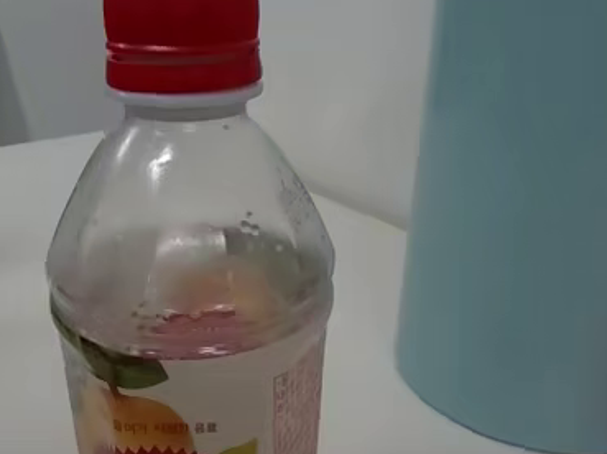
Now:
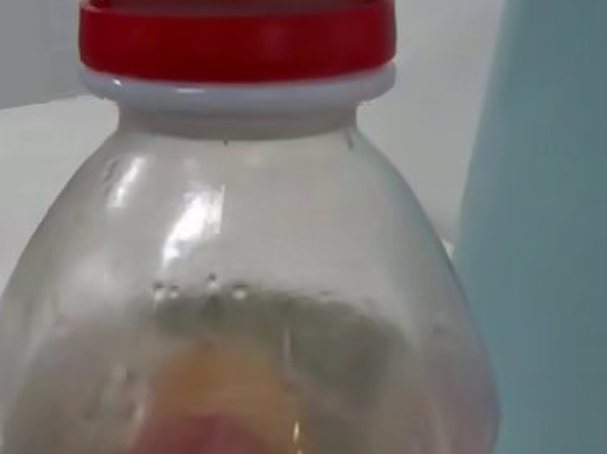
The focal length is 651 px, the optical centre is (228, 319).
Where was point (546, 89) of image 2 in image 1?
[459, 101]
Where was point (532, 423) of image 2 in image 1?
[470, 369]
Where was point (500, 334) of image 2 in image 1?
[443, 297]
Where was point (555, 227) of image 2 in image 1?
[472, 207]
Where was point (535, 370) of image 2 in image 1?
[468, 324]
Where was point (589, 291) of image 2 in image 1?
[500, 255]
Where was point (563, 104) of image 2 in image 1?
[470, 112]
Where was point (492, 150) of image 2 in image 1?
[430, 151]
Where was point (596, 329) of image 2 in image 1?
[507, 285]
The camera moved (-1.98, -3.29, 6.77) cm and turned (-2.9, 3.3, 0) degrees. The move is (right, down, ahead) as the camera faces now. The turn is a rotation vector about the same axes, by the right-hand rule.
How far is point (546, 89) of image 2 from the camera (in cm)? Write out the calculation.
In image 1: (459, 101)
Lens distortion: small
With the camera's turn undone = (459, 101) rotated by (2.9, -3.3, 0) degrees = (421, 68)
Shift in x = 421 − 546 = -125 px
Pixels from centre = 421 − 228 = 193 px
Depth = (focal length × move right − pixels from centre × move ahead) / shift = (651 × (-1.98) − 193 × 6.77) / (-125) = (-1288.98 − 1306.61) / (-125) = -2595.59 / (-125) = 20.8 cm
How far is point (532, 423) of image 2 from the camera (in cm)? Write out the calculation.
In image 1: (470, 369)
Lens distortion: small
With the camera's turn undone = (470, 369) rotated by (2.9, -3.3, 0) degrees = (428, 335)
Shift in x = 428 − 532 = -104 px
Pixels from centre = 428 − 228 = 200 px
Depth = (focal length × move right − pixels from centre × move ahead) / shift = (651 × (-1.98) − 200 × 6.77) / (-104) = (-1288.98 − 1354) / (-104) = -2642.98 / (-104) = 25.4 cm
